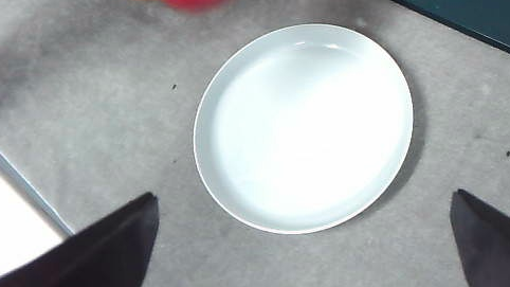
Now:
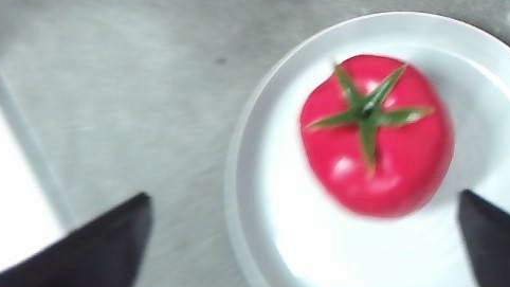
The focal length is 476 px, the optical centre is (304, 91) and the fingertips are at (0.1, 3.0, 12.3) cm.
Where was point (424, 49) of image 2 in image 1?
[311, 47]
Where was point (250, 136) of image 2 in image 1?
[205, 125]
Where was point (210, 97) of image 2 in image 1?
[168, 112]
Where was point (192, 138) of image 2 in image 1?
[158, 142]
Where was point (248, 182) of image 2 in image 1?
[209, 156]
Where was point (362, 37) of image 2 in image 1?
[270, 47]
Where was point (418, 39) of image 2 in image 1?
[306, 41]
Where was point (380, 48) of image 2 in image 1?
[283, 52]
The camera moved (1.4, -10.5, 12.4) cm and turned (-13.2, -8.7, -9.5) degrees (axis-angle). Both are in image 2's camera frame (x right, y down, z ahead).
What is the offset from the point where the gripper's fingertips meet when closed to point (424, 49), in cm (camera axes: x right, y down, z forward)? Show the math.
Match in image 1: (311, 47)
Lens distortion: small
With the camera's turn undone = (311, 47) rotated by (13.2, 8.7, 9.5) degrees = (403, -61)
Parallax in y = -61 − 49 = -110 px
Pixels from centre = -61 − 91 = -152 px
Depth = (focal length × move down − pixels from centre × move ahead) ÷ parallax = (476 × (-10.5) − (-152) × 12.4) ÷ (-110) = (-4998 − (-1884.8)) ÷ (-110) = -3113.2 ÷ (-110) = 28.3 cm
Right of the camera = (x − centre x) × depth ÷ focal length = (424 − 304) × 28.3 ÷ 476 = 7.1 cm
Down from the camera = (y − centre y) × depth ÷ focal length = (49 − 91) × 28.3 ÷ 476 = -2.5 cm
From the fingertips = (right, down, depth) − fingertips = (7.1, -2.5, 28.3) − (0.1, 3.0, 12.3) = (7.0, -5.5, 16.0) cm
Would closing now pinch that exact spot? no
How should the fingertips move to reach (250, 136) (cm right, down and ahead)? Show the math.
Match in image 1: (205, 125)
Lens distortion: small
With the camera's turn undone = (205, 125) rotated by (13.2, 8.7, 9.5) degrees = (283, 5)
Parallax in y = 5 − 136 = -131 px
Pixels from centre = 5 − 91 = -86 px
Depth = (focal length × move down − pixels from centre × move ahead) ÷ parallax = (476 × (-10.5) − (-86) × 12.4) ÷ (-131) = (-4998 − (-1066.4)) ÷ (-131) = -3931.6 ÷ (-131) = 30.0 cm
Right of the camera = (x − centre x) × depth ÷ focal length = (250 − 304) × 30.0 ÷ 476 = -3.4 cm
Down from the camera = (y − centre y) × depth ÷ focal length = (136 − 91) × 30.0 ÷ 476 = 2.8 cm
From the fingertips = (right, down, depth) − fingertips = (-3.4, 2.8, 30.0) − (0.1, 3.0, 12.3) = (-3.5, -0.2, 17.7) cm
Would closing now pinch that exact spot? no
